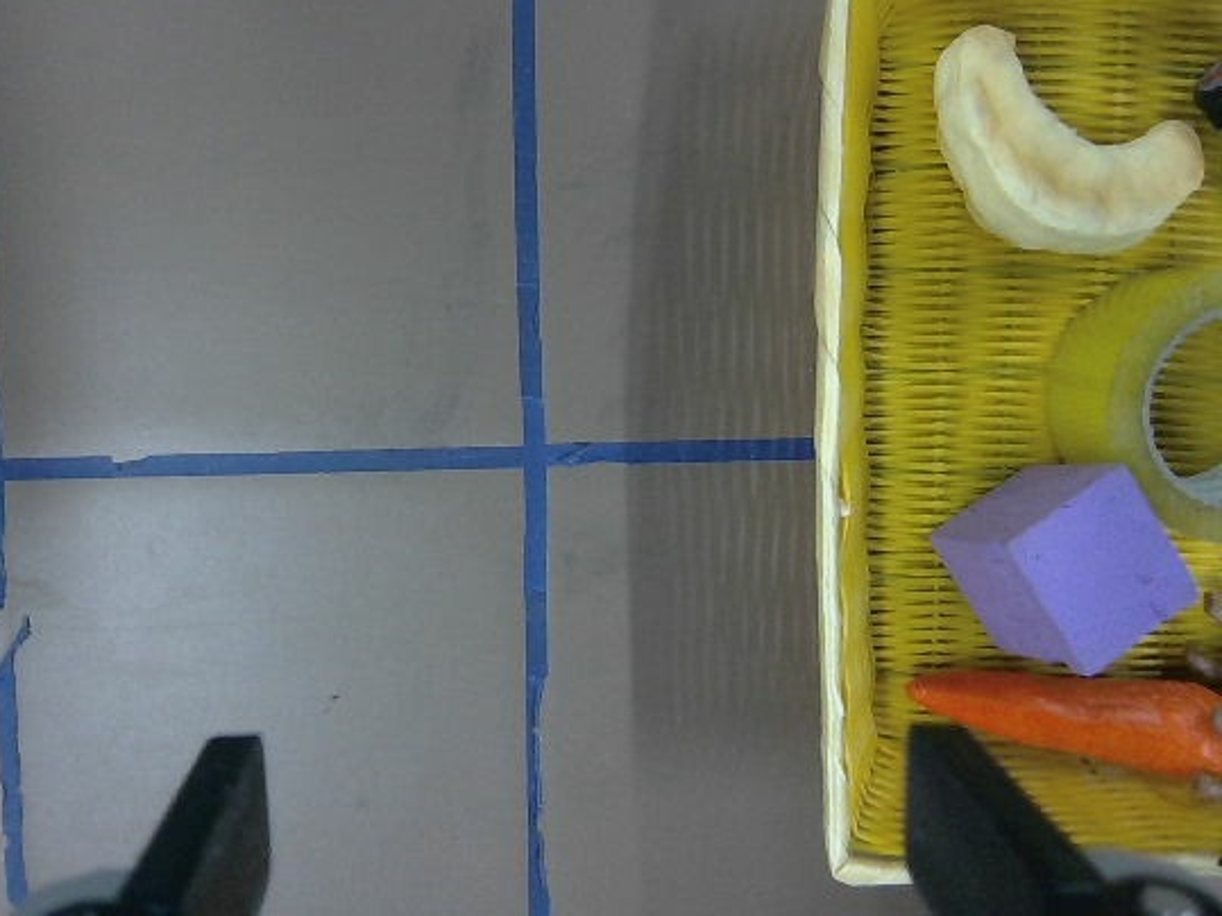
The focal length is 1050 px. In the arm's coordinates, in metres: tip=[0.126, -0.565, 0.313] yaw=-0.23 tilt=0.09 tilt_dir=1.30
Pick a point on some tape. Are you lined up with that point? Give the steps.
Tape: at (1114, 350)
Spot straight below the gripper: (533, 493)
Offset right in the picture ≈ 0.229 m
Offset up in the picture ≈ 0.058 m
Picture right, in the arm's axes = (cos(yaw), sin(yaw)) = (cos(-0.23), sin(-0.23)) = (0.974, -0.228)
Picture up, in the arm's axes = (-sin(yaw), cos(yaw)) = (0.228, 0.974)
Move = offset right × picture right + offset up × picture up = 0.229 × (0.974, -0.228) + 0.058 × (0.228, 0.974) = (0.236, 0.004) m
Goal = tip + move = (0.126, -0.565) + (0.236, 0.004) = (0.362, -0.561) m
Distance to move = √(0.236² + 0.004²) = 0.236 m
Lined up (within 0.02 m)? 0.236 ≥ 0.02, so no
